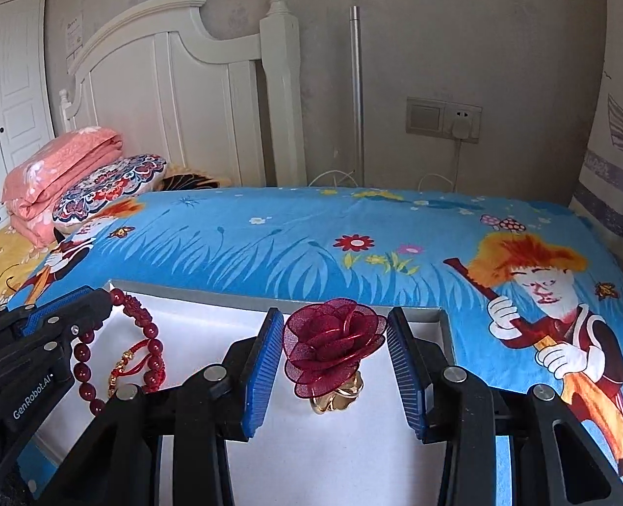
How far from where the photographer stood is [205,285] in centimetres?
27.9

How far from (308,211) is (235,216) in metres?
0.10

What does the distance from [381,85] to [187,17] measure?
610mm

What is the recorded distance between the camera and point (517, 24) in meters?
0.39

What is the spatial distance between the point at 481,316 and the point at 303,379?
17.3 centimetres

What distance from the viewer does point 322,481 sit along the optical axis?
5.12 inches

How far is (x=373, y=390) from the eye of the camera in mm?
174

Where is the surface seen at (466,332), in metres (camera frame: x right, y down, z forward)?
(0.117, 0.062, 0.204)

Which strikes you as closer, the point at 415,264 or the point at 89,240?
the point at 415,264

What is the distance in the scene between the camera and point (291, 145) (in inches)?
28.44

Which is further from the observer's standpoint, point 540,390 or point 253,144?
point 253,144

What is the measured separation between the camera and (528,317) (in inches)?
7.97

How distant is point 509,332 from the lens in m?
0.20

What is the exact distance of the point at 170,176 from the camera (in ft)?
2.79

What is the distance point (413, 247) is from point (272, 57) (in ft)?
1.91

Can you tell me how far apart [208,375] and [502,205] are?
1.405ft

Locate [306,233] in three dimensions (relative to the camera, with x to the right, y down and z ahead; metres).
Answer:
(-0.006, -0.022, 0.340)

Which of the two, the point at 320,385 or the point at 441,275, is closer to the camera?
the point at 320,385

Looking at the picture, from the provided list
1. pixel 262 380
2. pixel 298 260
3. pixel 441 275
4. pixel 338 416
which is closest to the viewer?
pixel 262 380

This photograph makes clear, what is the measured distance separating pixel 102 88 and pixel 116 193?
0.78 metres

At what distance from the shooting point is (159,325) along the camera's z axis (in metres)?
0.23

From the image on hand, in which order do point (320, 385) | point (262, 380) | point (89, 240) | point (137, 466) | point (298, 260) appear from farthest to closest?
point (89, 240), point (298, 260), point (320, 385), point (262, 380), point (137, 466)

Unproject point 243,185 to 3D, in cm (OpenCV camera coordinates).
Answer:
(-20.5, -20.0, 87.6)
